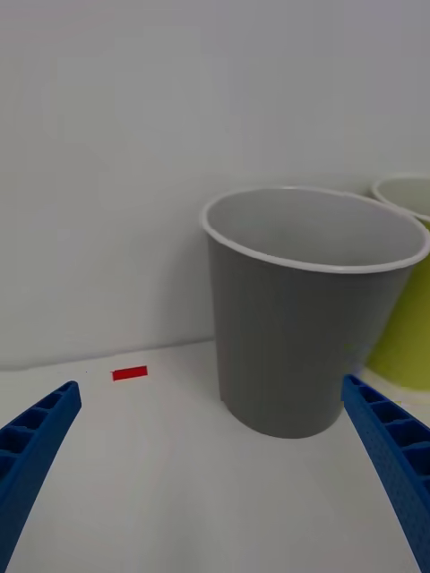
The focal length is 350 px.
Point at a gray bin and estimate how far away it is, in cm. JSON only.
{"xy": [299, 331], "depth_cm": 29.7}
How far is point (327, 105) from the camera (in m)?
0.405
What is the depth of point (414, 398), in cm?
44.4
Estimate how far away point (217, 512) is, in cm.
32.5
